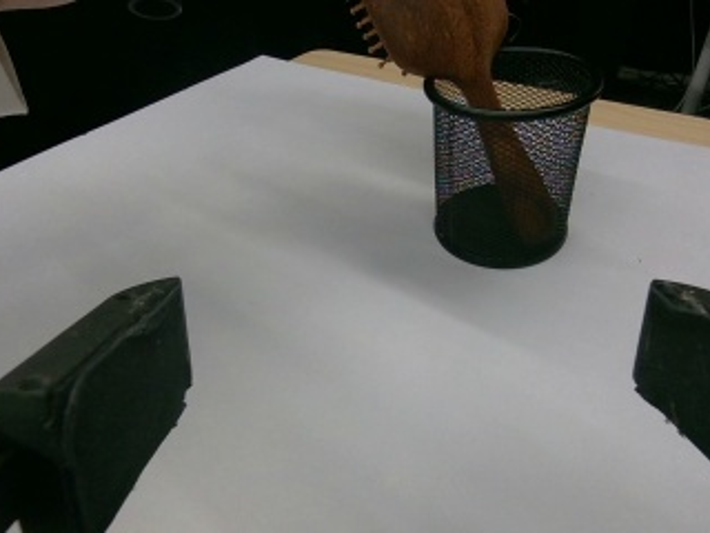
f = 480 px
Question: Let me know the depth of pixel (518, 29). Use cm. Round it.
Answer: roughly 187 centimeters

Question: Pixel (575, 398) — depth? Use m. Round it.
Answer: roughly 0.22 meters

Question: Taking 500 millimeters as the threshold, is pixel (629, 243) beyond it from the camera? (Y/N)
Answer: N

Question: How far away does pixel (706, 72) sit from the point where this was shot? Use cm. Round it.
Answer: roughly 134 centimeters

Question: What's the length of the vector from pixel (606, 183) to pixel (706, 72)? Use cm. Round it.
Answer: roughly 140 centimeters

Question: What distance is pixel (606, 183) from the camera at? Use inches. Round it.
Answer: roughly 13 inches

